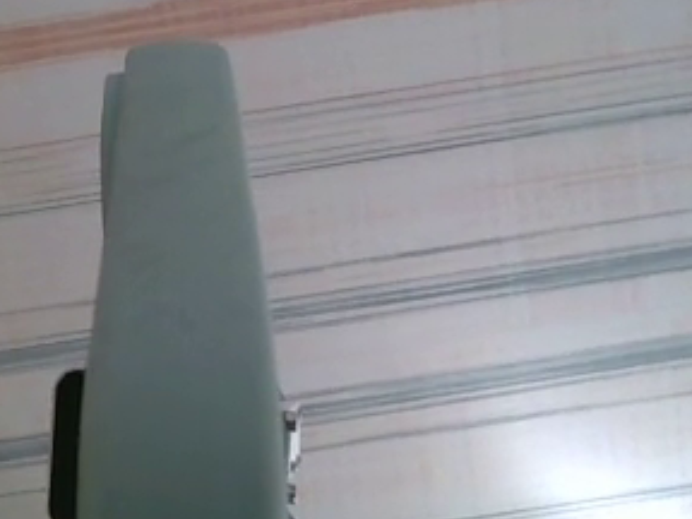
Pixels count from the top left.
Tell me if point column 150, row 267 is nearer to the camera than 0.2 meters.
yes
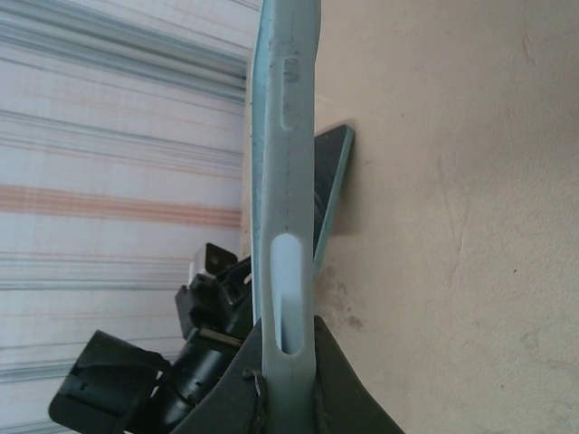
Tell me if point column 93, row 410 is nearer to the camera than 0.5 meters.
yes
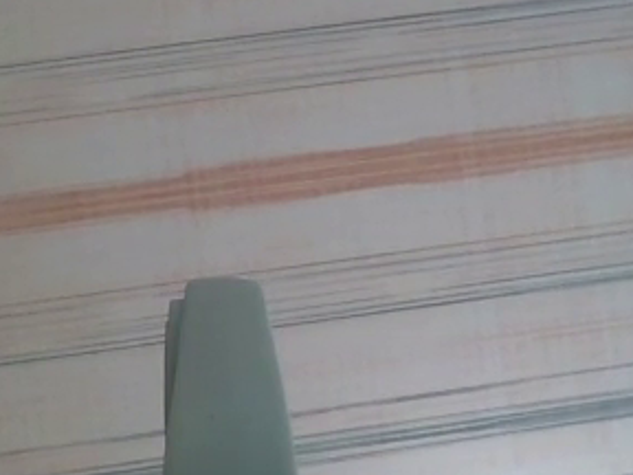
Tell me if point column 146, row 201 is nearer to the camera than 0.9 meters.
yes
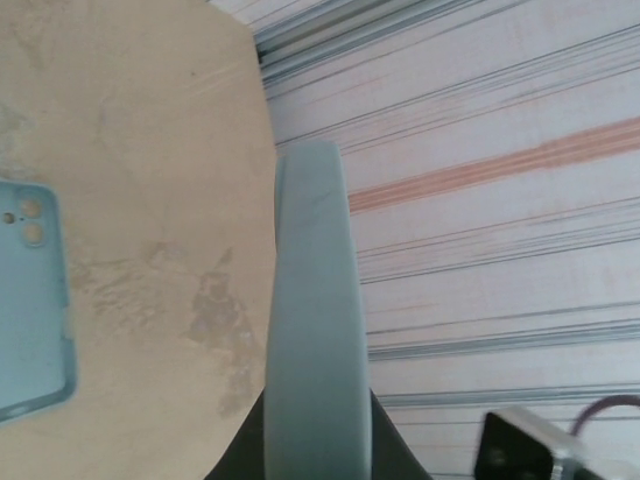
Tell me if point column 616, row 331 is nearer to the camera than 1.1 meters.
yes
